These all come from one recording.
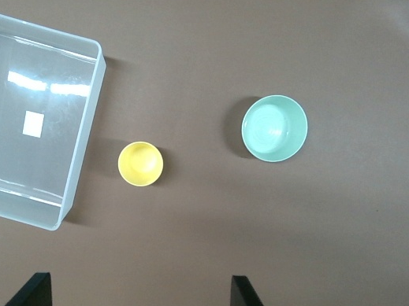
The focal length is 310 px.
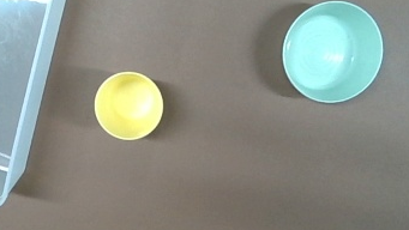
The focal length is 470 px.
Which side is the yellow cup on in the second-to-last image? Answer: left
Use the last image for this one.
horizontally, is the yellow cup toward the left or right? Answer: left
